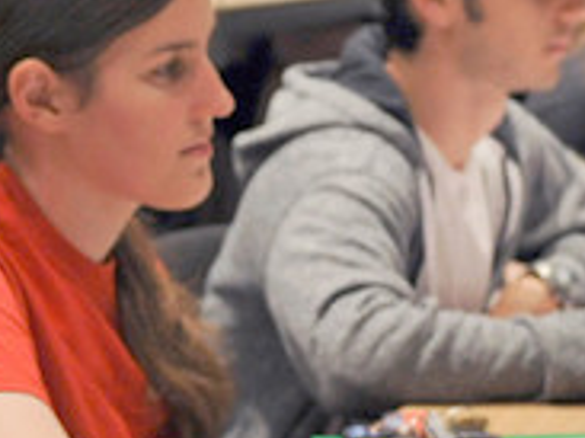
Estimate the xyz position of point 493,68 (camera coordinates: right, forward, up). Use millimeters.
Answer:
(201, 2427, 151)

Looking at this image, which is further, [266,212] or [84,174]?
[266,212]

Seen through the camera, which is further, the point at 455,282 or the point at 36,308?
the point at 455,282

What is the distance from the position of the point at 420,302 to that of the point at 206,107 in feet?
1.14

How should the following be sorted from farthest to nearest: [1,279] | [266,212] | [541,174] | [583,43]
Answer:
[583,43] → [541,174] → [266,212] → [1,279]

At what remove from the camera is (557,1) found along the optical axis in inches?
96.0

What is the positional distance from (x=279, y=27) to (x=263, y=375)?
1.63 metres

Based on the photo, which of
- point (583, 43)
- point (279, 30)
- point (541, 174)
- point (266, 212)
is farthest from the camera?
point (279, 30)

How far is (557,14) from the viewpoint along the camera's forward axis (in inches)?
96.0

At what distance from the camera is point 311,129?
233cm

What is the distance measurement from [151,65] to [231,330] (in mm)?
494

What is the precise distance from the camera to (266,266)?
2.20m

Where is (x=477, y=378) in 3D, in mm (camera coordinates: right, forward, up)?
(158, 2085, -137)

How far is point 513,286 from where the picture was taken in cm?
252

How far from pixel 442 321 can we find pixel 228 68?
214cm

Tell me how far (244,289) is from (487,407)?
0.98 ft

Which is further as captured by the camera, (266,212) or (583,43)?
(583,43)

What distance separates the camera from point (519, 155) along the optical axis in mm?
2632

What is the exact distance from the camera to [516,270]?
2554 millimetres

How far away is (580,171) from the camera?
2.73 m

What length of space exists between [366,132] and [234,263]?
0.60ft

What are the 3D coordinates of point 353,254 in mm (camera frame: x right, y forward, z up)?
(53, 2144, -31)

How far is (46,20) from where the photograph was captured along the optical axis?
6.00 ft
